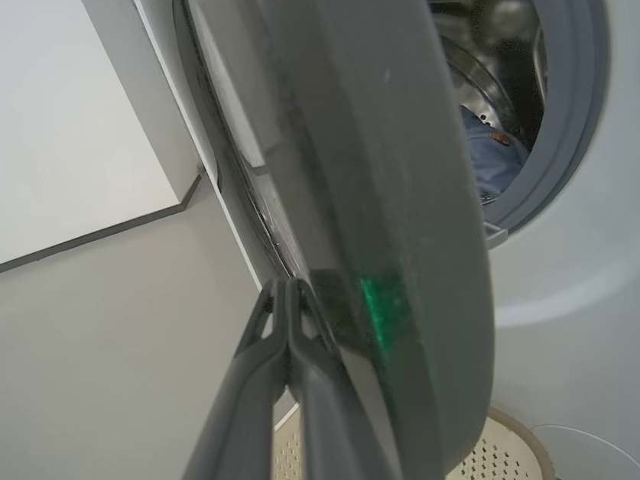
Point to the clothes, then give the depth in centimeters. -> (x=493, y=163), 41.8 centimetres
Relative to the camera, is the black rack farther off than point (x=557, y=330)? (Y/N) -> Black rack not visible
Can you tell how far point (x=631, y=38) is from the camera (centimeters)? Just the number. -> 20.6
